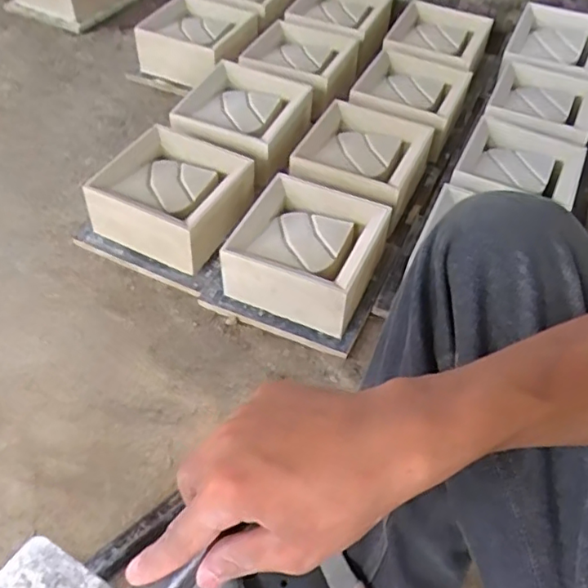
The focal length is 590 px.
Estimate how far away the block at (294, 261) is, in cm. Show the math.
Edge pixels: (237, 225), (372, 276)
Physical size ≈ 22.8 cm
Size in the image = sqrt((372 - 237)^2 + (276 - 225)^2) = 144 px
Depth = focal length * physical size / size in the image = 590 * 22.8 / 144 = 93.4 cm
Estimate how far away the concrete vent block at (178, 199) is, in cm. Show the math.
Edge pixels: (105, 165), (235, 225)
Physical size ≈ 24.4 cm
Size in the image = sqrt((235 - 105)^2 + (225 - 165)^2) = 143 px
Depth = focal length * physical size / size in the image = 590 * 24.4 / 143 = 100.7 cm
